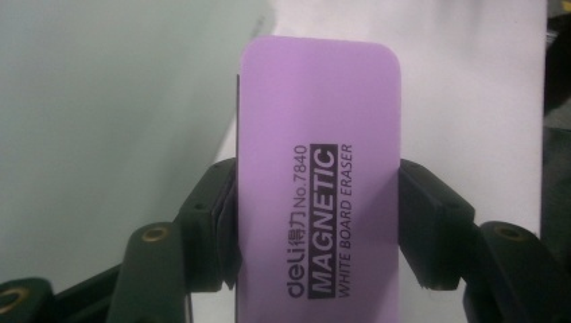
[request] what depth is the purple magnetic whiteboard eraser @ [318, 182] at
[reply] Somewhere near 8.7 centimetres.
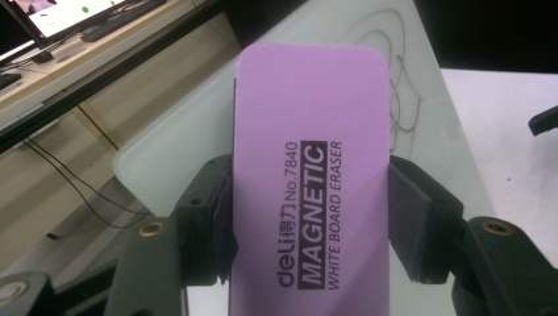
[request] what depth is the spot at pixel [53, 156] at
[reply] Somewhere near 112.0 centimetres.
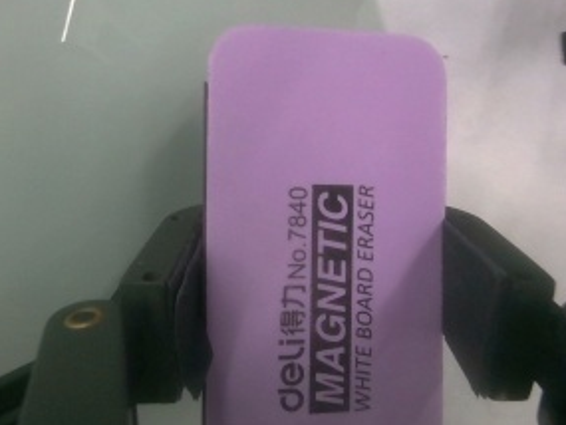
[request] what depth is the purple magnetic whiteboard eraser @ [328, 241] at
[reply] Somewhere near 8.7 centimetres.
